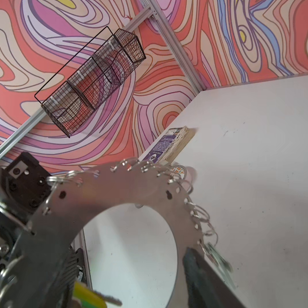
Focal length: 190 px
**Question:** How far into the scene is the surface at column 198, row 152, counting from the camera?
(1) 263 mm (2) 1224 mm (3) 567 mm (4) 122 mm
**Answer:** 3

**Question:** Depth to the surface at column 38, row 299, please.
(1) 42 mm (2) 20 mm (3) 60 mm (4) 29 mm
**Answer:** 3

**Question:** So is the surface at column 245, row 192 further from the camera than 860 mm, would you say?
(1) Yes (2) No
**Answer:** 2

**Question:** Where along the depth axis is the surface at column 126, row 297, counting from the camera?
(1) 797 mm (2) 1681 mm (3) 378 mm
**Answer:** 3

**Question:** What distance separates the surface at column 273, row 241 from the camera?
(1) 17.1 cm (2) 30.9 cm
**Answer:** 2

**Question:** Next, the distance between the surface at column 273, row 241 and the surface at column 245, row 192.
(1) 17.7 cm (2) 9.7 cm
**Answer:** 2

